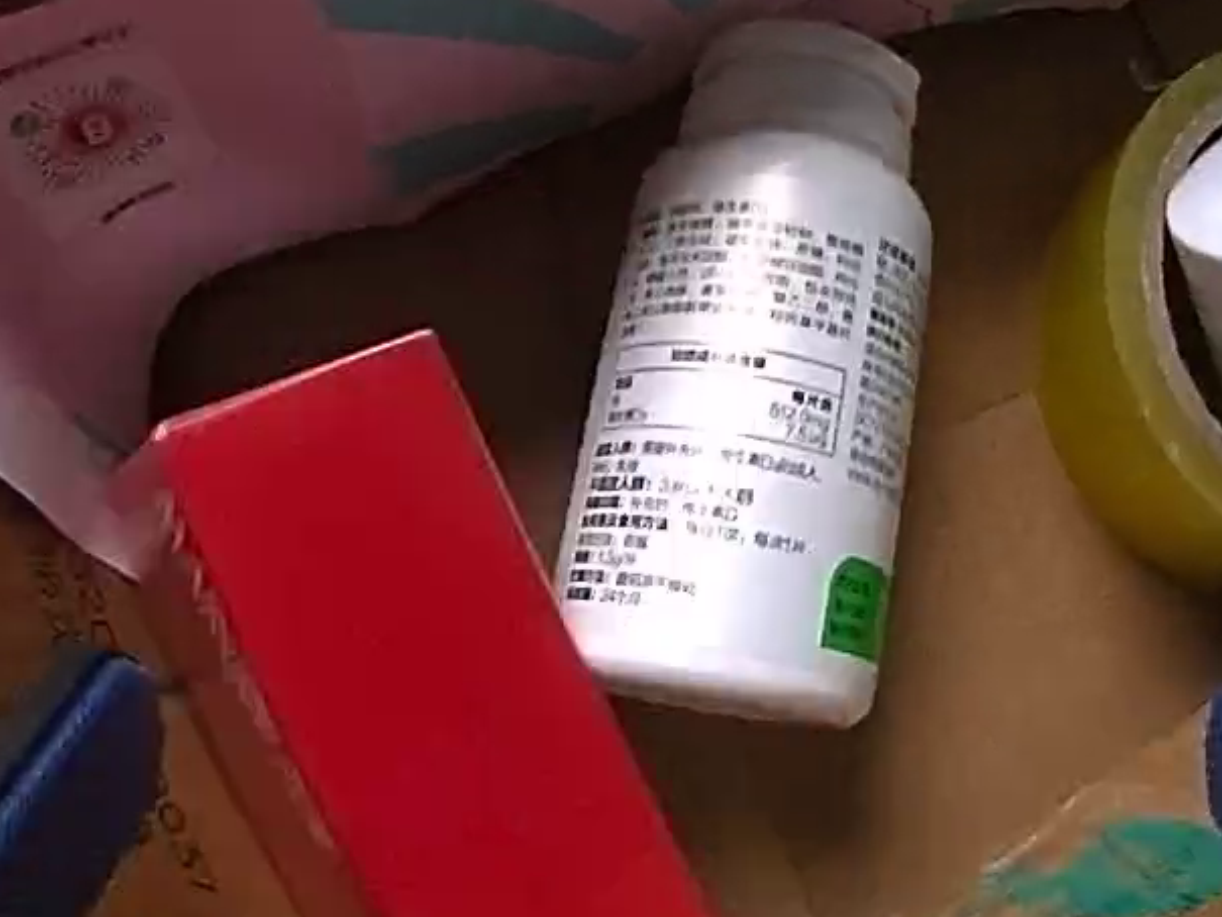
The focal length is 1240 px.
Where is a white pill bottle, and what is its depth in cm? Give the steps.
Position in the image: (760, 382)
Endpoints: (603, 343), (915, 388)
Size in pixels = √((915 − 603)² + (388 − 343)²) = 315 px
True size ≈ 4.6 cm
Distance from the camera = focal length × true size ÷ size in pixels = 1240 × 4.6 ÷ 315 = 18.1 cm
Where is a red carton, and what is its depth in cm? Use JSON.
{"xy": [447, 744], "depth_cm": 14.7}
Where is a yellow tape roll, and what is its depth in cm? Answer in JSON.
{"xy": [1154, 421], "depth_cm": 18.1}
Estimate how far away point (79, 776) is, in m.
0.090
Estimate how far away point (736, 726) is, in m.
0.191
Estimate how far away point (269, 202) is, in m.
0.187
